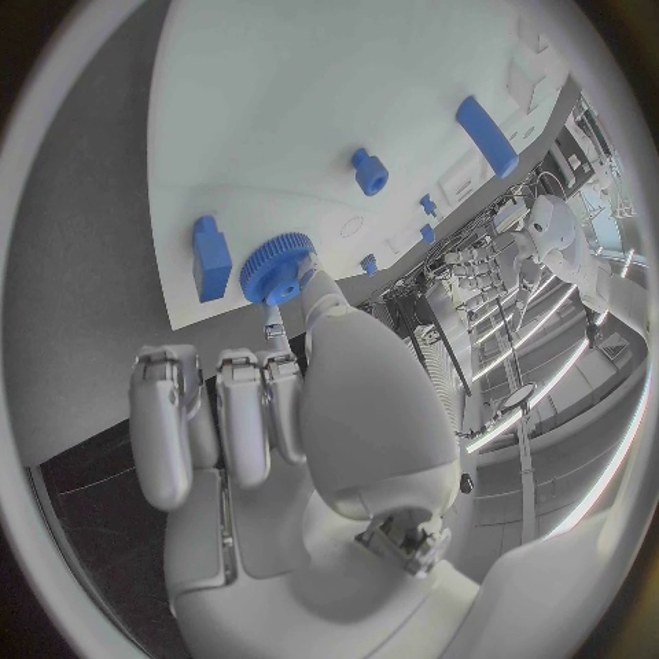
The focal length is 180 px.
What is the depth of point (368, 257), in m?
0.24
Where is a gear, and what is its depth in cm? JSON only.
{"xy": [275, 269], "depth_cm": 12.0}
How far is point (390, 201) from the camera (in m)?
0.14
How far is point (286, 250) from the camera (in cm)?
11.3
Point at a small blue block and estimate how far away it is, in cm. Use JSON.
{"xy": [209, 256], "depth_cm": 6.4}
